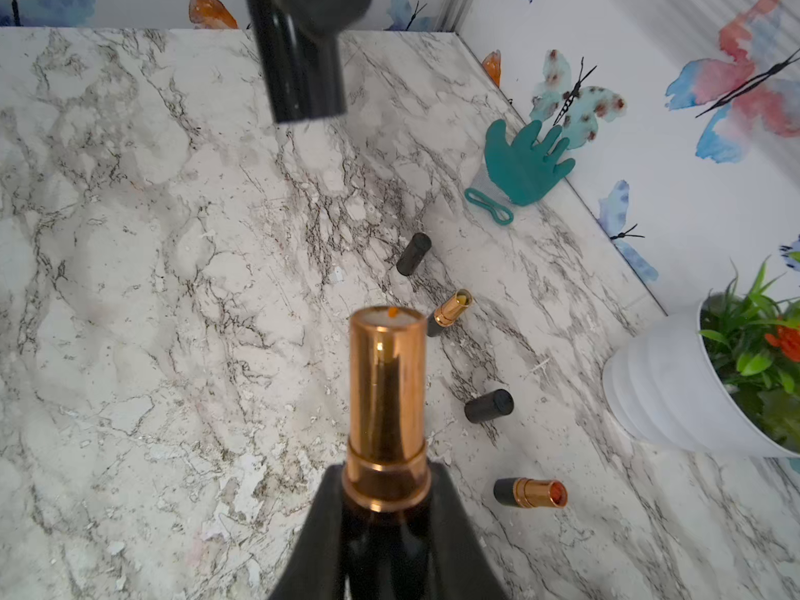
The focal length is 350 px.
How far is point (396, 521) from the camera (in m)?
0.071
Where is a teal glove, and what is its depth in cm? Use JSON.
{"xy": [519, 173], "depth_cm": 47.2}
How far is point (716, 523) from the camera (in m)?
0.345
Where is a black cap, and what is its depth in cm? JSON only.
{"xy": [420, 246], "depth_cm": 32.6}
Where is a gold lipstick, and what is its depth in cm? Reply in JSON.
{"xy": [451, 310], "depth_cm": 29.6}
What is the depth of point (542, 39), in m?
0.533
